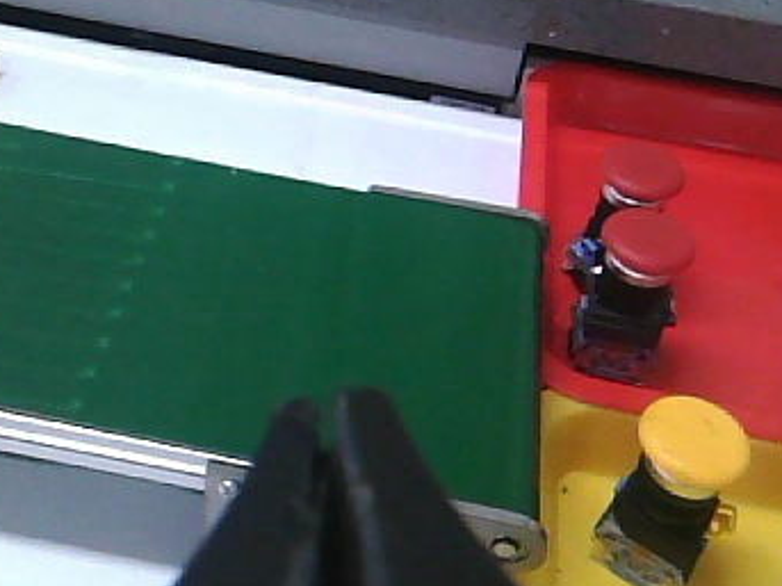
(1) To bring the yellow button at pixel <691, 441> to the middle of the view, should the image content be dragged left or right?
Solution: Left
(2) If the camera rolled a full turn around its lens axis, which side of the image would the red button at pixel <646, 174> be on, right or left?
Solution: Right
